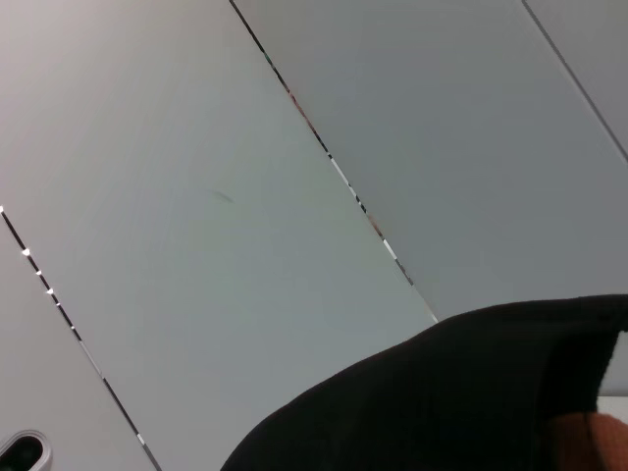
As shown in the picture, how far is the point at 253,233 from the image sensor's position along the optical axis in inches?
30.72

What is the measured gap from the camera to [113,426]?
0.678 metres

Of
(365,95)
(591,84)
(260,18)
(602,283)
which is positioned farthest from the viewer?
(260,18)

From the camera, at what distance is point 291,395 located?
0.749 metres

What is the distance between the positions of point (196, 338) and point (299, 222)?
0.204 m

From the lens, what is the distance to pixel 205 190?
0.774 m

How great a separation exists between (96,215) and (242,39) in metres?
0.320

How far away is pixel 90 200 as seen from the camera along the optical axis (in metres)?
0.727

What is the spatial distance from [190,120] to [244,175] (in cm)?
10.1

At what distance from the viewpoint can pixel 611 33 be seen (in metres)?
0.431

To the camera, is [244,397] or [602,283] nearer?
[602,283]

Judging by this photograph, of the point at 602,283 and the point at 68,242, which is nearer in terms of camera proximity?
the point at 602,283

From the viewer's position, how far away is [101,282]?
0.709m

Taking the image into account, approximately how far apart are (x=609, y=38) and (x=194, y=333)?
53.6 cm

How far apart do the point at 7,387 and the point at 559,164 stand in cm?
60.9

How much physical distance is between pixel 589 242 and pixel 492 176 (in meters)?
0.113

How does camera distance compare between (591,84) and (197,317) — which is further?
(197,317)

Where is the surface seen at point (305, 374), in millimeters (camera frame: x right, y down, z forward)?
(-19, 176, 761)

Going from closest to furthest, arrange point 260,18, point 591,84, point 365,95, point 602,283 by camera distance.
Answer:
point 591,84 < point 602,283 < point 365,95 < point 260,18

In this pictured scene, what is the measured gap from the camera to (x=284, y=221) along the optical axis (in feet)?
2.613

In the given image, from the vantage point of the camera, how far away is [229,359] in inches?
28.94

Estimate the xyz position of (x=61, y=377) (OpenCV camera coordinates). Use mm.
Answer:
(-291, 158, 673)

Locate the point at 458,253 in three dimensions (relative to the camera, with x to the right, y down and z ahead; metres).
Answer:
(0.163, 0.020, 0.703)
